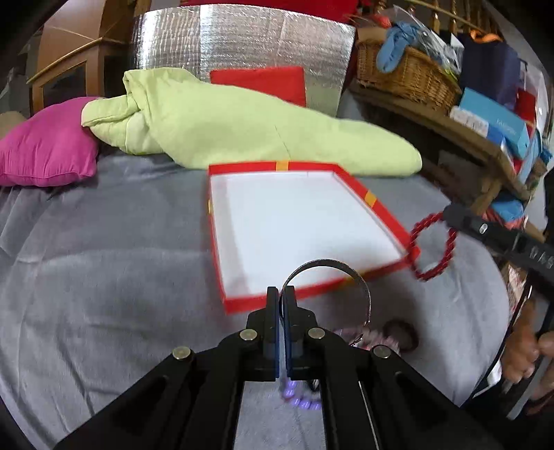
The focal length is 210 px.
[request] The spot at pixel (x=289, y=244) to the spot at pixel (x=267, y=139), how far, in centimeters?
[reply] It's about 24.4 centimeters.
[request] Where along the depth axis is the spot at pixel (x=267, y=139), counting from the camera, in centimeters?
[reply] Estimated at 39.7 centimeters.
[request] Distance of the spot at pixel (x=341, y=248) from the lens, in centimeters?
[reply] 27.7 centimeters, roughly.
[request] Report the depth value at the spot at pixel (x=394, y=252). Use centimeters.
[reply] The depth is 28.3 centimeters.
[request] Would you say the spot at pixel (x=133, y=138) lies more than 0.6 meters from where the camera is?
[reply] no
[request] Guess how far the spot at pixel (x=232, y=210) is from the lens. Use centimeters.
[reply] 31.0 centimeters from the camera.
